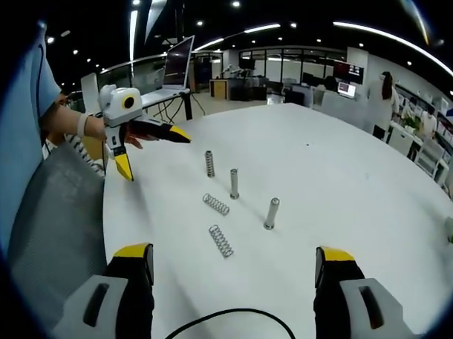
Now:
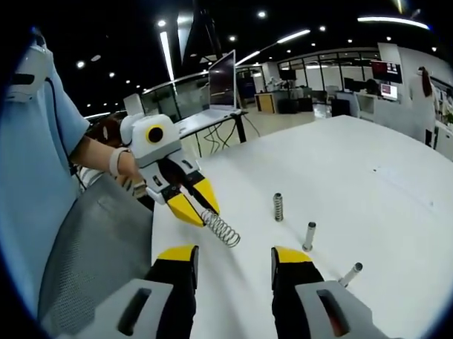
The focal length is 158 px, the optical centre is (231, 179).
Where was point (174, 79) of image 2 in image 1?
[134, 60]
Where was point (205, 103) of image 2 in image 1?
[159, 85]
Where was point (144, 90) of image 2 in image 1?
[102, 70]
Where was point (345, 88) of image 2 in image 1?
[303, 82]
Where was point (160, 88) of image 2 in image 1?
[118, 68]
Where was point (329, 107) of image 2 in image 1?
[283, 98]
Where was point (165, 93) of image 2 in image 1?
[122, 73]
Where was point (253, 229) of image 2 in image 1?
[190, 185]
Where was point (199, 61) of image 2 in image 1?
[161, 43]
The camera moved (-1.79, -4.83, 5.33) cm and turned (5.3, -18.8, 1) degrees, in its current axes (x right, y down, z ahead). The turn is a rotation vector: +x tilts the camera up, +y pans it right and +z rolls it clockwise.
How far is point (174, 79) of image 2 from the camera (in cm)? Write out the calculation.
Match in image 1: (134, 60)
Lens distortion: too large to triangulate
Estimated depth: about 473.9 cm
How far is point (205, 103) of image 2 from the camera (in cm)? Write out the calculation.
Match in image 1: (159, 85)
Lens distortion: too large to triangulate
Estimated depth: about 529.1 cm
